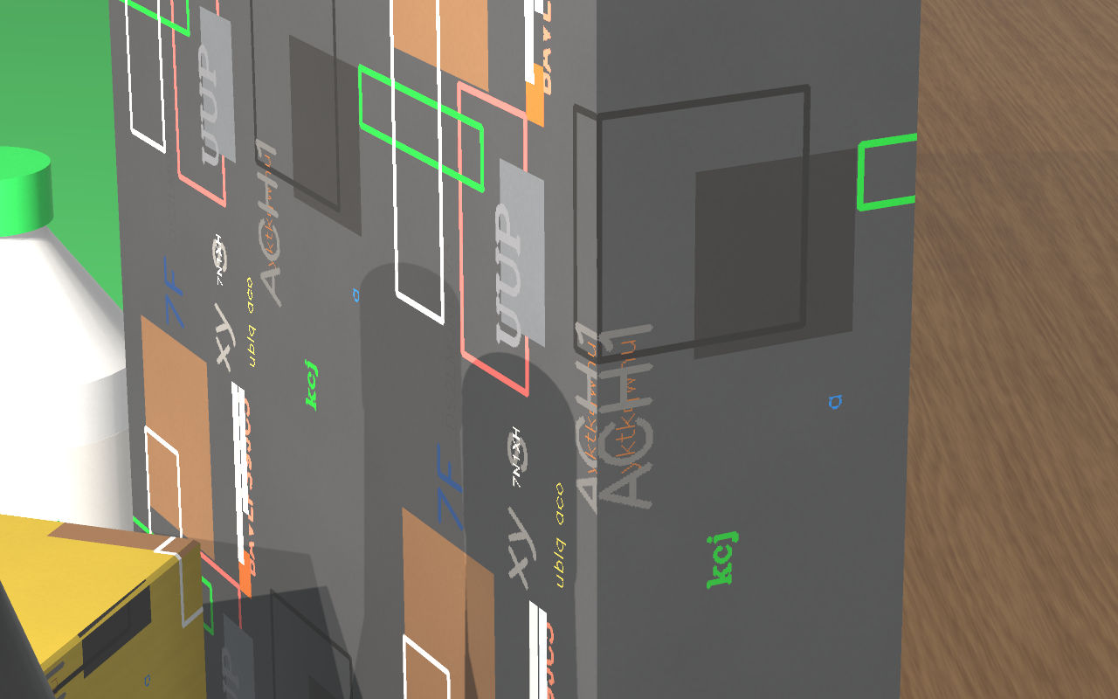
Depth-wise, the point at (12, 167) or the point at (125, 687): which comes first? point at (125, 687)
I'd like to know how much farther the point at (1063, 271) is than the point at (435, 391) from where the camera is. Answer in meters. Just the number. 2.954
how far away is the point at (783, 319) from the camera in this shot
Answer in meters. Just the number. 0.497
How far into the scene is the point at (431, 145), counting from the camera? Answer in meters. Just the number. 0.522
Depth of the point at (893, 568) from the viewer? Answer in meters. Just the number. 0.520
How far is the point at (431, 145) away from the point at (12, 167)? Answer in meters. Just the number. 0.253
